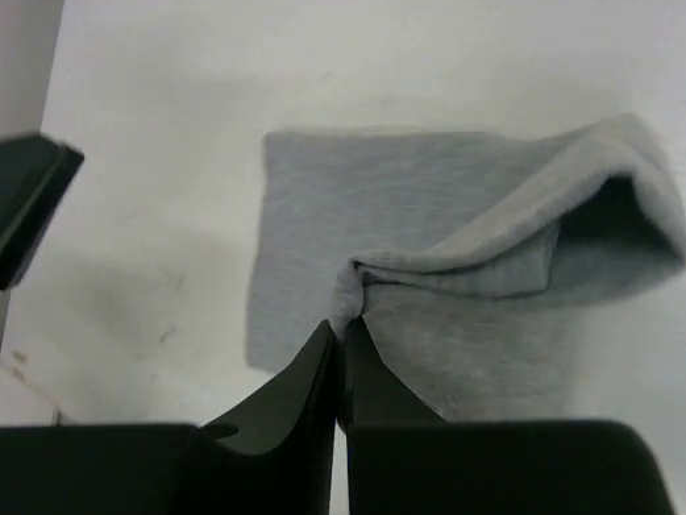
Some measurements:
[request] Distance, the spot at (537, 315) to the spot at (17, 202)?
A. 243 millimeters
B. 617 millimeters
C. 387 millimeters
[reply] A.
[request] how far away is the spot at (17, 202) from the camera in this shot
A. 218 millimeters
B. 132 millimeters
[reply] A.
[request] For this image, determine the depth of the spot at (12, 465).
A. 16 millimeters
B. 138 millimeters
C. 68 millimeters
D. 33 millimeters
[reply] D.
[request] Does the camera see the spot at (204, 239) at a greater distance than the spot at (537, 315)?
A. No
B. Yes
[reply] B.
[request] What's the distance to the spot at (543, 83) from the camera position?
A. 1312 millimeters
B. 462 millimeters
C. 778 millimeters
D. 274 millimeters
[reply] D.
